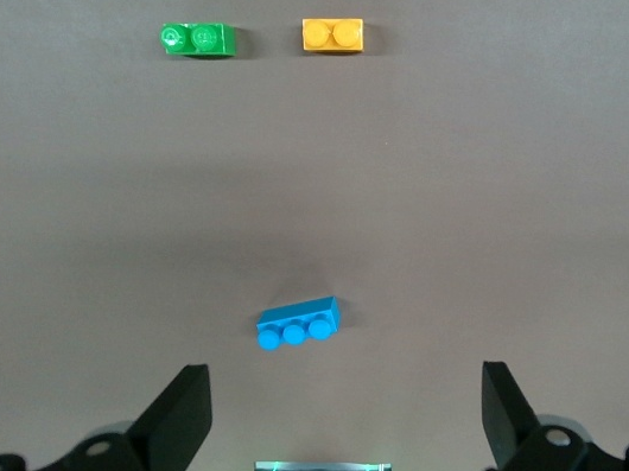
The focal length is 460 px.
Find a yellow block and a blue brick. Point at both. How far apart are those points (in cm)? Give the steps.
Yellow block: at (331, 33), depth ≈ 47.7 cm
Blue brick: at (298, 323), depth ≈ 56.7 cm
Difference across the image ≈ 32.9 cm
Depth difference = 56.7 − 47.7 = 9.0 cm
Straight-line distance = √(difference across the image² + depth difference²) = √(32.9² + 9.0²) = 34.1 cm
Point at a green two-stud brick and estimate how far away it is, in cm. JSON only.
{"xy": [199, 38], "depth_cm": 47.1}
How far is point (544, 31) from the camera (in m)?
0.510
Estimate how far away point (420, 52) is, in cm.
51.8
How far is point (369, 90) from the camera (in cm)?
53.0
